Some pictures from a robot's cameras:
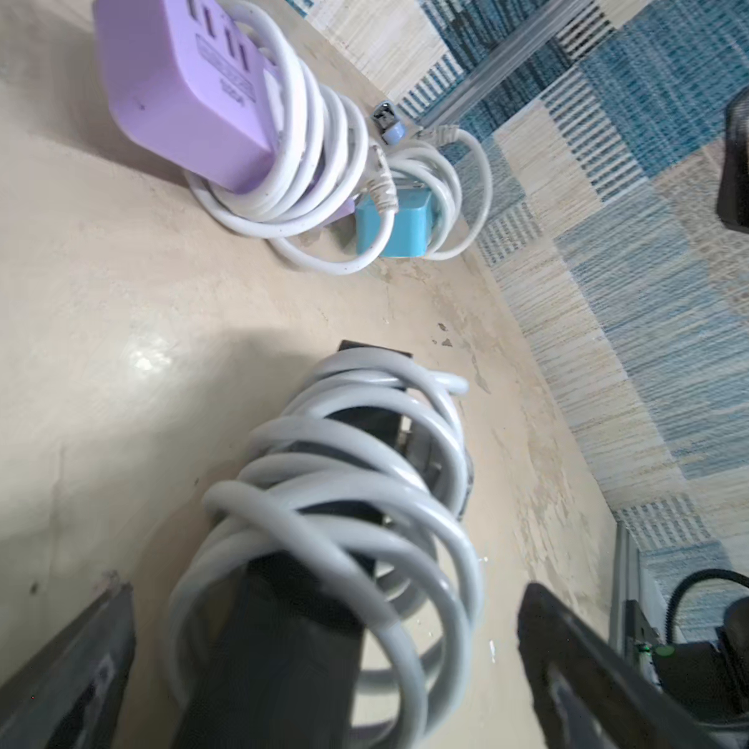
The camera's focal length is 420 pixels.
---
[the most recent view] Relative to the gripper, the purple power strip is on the left.
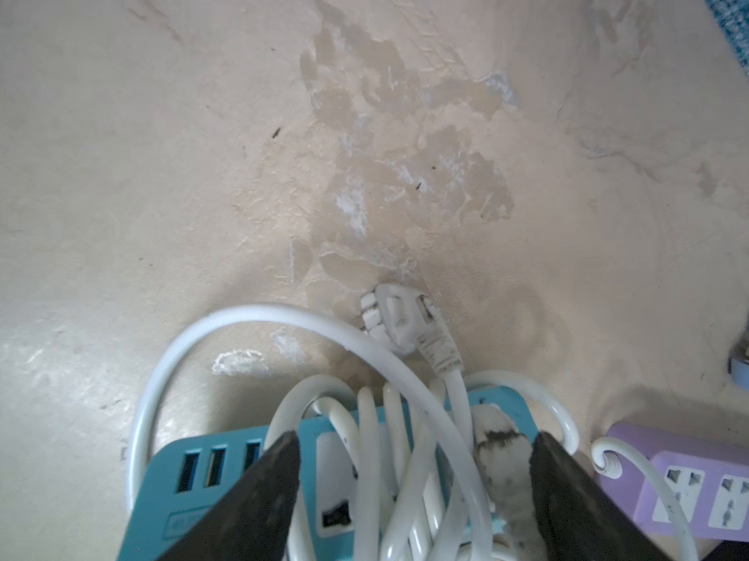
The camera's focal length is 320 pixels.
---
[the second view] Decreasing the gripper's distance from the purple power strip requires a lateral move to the right.
